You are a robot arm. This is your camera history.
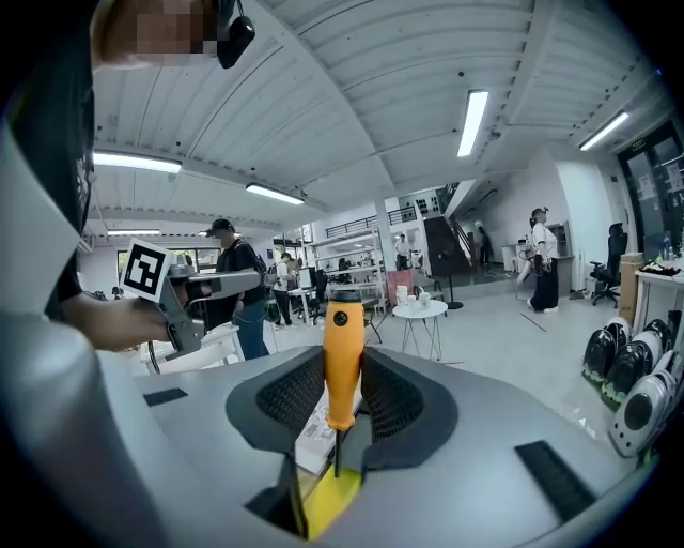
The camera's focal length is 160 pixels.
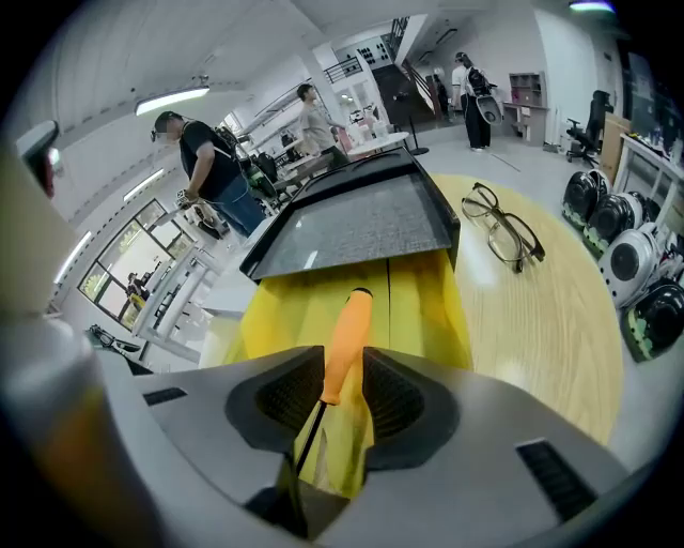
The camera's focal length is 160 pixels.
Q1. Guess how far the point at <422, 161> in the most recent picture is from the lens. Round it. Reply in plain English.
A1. The camera is separated from the point at <422, 161> in the most recent picture by 2.2 m.

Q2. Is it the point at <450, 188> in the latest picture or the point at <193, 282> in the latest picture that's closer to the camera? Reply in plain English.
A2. Comparing the point at <450, 188> in the latest picture with the point at <193, 282> in the latest picture, the nearer to the camera is the point at <450, 188> in the latest picture.

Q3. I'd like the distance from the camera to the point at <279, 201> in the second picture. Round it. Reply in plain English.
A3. The point at <279, 201> in the second picture sits 3.3 m from the camera.

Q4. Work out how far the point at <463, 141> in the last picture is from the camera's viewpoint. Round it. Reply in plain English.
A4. The distance between the lens and the point at <463, 141> in the last picture is 2.2 m.

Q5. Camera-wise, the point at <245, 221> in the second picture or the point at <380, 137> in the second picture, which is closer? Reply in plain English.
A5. Between the point at <245, 221> in the second picture and the point at <380, 137> in the second picture, the one that comes first in depth is the point at <380, 137> in the second picture.

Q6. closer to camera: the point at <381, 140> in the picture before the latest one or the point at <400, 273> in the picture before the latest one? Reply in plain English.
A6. Comparing how far the point at <381, 140> in the picture before the latest one and the point at <400, 273> in the picture before the latest one are from the camera, the nearer is the point at <381, 140> in the picture before the latest one.

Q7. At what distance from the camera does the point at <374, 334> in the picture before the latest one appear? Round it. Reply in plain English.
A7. The range from the camera to the point at <374, 334> in the picture before the latest one is 2.5 m.

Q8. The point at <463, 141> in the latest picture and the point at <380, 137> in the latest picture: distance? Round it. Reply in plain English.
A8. The point at <380, 137> in the latest picture lies at a distance from the point at <463, 141> in the latest picture of about 2.9 m.

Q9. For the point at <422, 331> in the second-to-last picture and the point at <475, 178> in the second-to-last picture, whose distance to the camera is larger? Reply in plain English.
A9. Between the point at <422, 331> in the second-to-last picture and the point at <475, 178> in the second-to-last picture, the object deeper in the scene is the point at <475, 178> in the second-to-last picture.

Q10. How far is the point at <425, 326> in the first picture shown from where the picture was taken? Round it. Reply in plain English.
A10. The point at <425, 326> in the first picture shown appears at a camera distance of 2.4 m.

